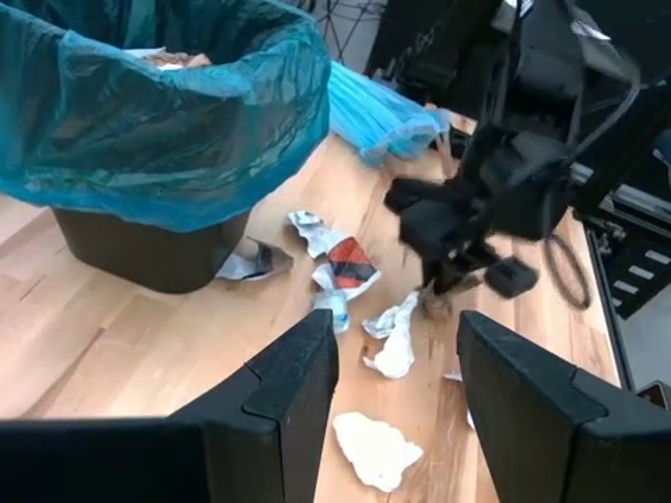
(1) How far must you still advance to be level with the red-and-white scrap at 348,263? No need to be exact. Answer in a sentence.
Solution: The red-and-white scrap at 348,263 is 37 cm ahead.
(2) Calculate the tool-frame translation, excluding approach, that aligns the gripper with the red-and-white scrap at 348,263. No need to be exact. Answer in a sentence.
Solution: Go 2 cm left and 12 cm down.
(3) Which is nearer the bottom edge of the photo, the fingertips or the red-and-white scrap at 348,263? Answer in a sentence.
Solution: The fingertips are nearer the bottom of the photo than the red-and-white scrap at 348,263.
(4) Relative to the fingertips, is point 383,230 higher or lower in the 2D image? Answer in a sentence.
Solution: Point 383,230 is higher in the 2D image.
